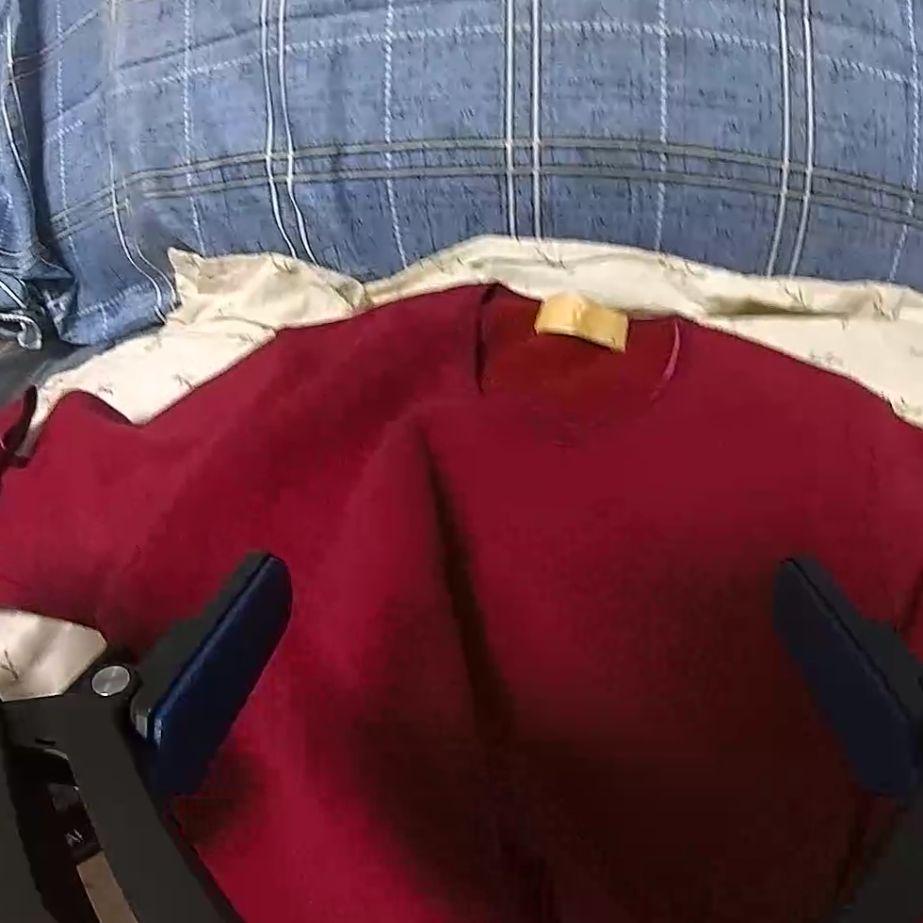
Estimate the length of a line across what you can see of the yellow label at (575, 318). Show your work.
Actual size ≈ 4.9 cm
Edge pixels: (537, 310), (628, 329)
Size in pixels = √((628 − 537)² + (329 − 310)²) = 93 px
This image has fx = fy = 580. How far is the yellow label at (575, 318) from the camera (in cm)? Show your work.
Depth = focal length × actual size ÷ size in pixels = 580 × 4.9 ÷ 93 = 30.6 cm
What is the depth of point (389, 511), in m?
0.209
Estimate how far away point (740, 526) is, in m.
0.205
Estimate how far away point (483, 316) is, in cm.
30.6
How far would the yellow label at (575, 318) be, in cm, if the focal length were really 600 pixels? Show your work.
Depth = focal length × actual size ÷ size in pixels = 600 × 4.9 ÷ 93 = 31.6 cm
